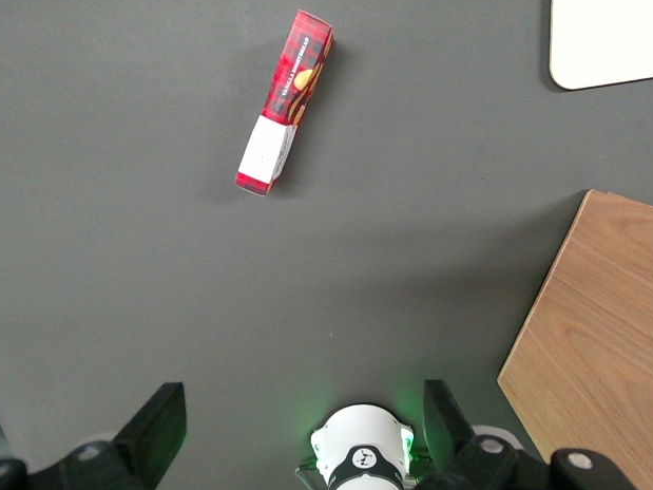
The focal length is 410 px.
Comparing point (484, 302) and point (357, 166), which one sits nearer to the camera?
point (357, 166)

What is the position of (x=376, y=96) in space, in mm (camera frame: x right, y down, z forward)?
(68, -204, 566)

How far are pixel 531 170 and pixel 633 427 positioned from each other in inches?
13.60

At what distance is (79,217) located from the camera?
2.061 ft

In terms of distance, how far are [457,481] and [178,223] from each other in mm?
606

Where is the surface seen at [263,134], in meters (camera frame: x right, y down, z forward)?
(-0.075, -0.130, 0.485)

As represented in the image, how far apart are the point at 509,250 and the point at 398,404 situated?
329mm

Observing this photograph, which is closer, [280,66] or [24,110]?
[280,66]

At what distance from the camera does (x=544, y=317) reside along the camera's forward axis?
0.60m

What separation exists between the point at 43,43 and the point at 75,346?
0.47 metres

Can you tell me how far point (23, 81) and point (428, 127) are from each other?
0.56 meters

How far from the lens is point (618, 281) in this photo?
0.49 m

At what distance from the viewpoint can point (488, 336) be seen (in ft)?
2.21

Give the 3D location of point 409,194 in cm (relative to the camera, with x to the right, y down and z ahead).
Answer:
(12.3, -7.4, 60.6)

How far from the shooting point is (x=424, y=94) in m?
0.56

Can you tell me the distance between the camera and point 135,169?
604mm

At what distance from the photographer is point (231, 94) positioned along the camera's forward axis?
0.57 m

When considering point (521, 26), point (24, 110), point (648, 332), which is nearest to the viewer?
point (648, 332)

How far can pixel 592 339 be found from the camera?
499 mm

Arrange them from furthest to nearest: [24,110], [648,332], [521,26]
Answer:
[24,110] → [521,26] → [648,332]

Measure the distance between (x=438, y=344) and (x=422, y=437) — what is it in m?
0.20

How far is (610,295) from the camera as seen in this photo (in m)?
0.49
